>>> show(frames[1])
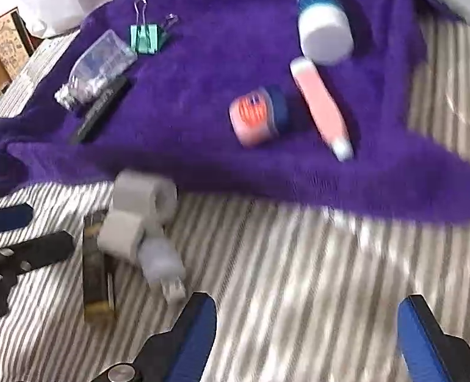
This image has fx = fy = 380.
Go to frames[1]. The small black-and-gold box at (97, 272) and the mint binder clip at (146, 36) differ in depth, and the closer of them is the small black-and-gold box.
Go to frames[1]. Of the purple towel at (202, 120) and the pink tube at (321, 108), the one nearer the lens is the pink tube.
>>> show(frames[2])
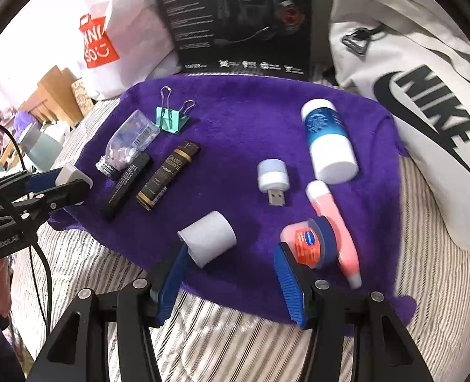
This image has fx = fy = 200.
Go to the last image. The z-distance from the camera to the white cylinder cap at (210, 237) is 126 millimetres.
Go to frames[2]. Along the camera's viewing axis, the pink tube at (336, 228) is 126 millimetres out.
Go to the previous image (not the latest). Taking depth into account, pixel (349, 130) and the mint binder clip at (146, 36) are 225 millimetres apart.
